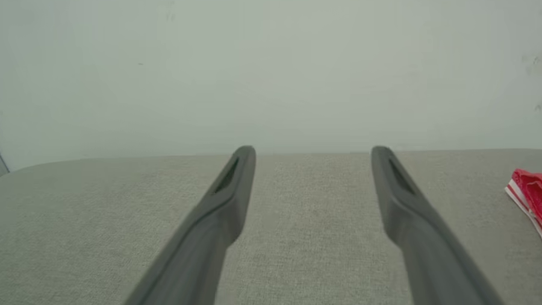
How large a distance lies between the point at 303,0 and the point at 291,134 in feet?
0.938

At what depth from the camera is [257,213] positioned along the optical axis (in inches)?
14.09

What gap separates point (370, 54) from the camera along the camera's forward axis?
0.559 meters

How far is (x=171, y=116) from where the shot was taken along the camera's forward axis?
2.466ft

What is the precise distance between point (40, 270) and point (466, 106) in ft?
2.317

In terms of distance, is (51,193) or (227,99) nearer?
(51,193)

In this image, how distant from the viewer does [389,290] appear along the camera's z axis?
9.28 inches

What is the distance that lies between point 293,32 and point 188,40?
0.776 feet

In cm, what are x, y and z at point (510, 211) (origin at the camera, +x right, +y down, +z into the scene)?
(25.8, 6.5, 28.7)

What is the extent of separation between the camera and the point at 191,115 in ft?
2.410

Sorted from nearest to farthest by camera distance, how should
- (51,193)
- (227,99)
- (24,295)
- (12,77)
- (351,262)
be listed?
(351,262) < (24,295) < (51,193) < (227,99) < (12,77)

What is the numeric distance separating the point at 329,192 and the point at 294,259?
0.372 ft

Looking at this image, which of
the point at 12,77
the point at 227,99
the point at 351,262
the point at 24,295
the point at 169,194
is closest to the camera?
the point at 351,262

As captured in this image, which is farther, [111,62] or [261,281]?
[111,62]

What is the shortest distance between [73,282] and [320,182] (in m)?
0.287

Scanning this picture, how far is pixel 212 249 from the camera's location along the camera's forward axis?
0.073 meters

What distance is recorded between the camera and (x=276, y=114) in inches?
26.41

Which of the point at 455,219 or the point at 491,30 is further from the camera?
the point at 491,30

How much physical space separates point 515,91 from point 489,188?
0.320 metres

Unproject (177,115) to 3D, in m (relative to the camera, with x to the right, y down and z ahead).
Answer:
(-0.227, -0.093, 0.747)

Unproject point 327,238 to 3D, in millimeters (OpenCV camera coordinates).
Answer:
(58, 87, 298)

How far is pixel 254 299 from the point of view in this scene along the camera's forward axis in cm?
25.4

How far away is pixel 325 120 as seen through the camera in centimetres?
64.5
